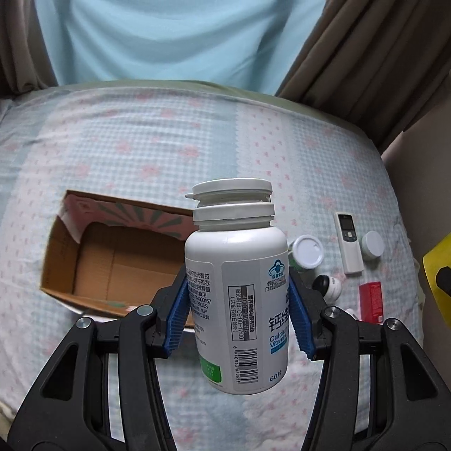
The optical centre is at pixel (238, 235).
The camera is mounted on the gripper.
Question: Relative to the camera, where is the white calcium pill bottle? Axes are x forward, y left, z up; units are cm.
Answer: (7.5, 0.1, -1.4)

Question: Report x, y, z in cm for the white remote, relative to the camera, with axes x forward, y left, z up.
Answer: (45.0, -26.5, -10.2)

